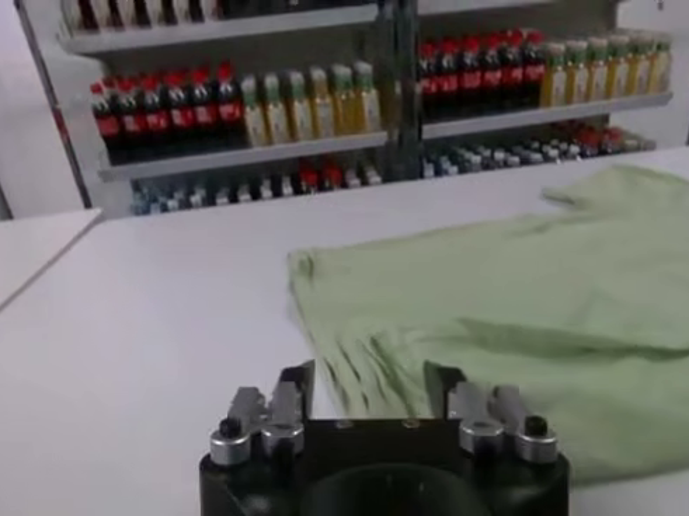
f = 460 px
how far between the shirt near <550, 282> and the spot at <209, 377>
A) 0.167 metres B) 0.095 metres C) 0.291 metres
C
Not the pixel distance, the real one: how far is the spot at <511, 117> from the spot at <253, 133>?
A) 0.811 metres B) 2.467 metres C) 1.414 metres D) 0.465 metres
A
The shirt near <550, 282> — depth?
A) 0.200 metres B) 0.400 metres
B
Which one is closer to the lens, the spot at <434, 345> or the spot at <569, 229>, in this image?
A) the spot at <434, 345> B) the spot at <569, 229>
A
